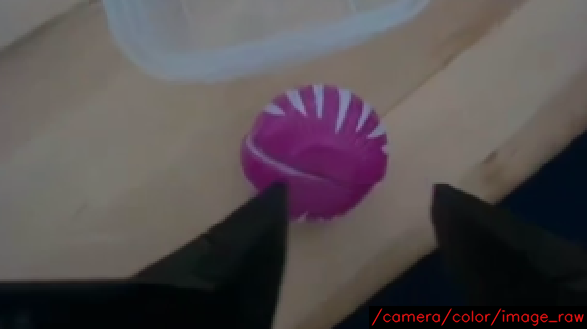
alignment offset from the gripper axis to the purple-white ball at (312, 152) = left: 14 millimetres, up: 3 millimetres
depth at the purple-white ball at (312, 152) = 139 millimetres
